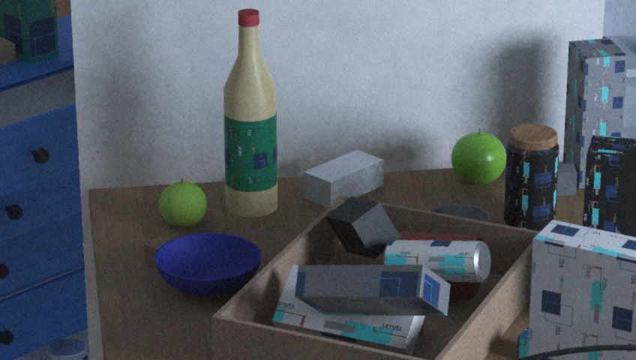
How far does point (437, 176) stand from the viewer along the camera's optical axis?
3.181 m

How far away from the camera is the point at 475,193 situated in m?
3.126

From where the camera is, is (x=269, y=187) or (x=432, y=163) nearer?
(x=269, y=187)

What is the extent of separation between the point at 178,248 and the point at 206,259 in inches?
1.67

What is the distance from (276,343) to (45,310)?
4.452 feet

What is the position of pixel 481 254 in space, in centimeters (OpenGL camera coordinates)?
(21.1, -9.6, -270.3)

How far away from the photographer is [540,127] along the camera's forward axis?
2.987m

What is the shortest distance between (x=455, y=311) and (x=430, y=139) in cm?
56.0

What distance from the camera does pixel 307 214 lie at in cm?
305.9

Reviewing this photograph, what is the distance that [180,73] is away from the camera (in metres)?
3.180

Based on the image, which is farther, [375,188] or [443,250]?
[375,188]

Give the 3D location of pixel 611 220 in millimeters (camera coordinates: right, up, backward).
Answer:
(388, -54, -2781)

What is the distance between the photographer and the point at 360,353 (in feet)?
8.314

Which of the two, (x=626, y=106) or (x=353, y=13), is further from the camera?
(x=626, y=106)

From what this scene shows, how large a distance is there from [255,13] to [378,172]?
33.6cm

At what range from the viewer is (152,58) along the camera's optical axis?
10.378 feet

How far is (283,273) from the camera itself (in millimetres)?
2776
